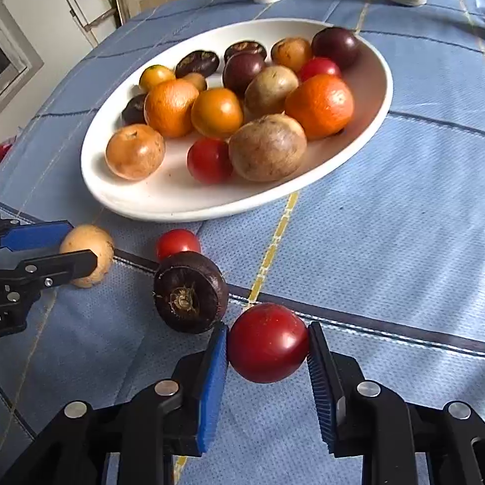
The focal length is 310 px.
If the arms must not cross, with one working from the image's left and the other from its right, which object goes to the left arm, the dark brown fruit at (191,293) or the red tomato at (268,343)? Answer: The dark brown fruit.
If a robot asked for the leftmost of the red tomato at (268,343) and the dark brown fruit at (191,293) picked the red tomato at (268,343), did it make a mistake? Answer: Yes.
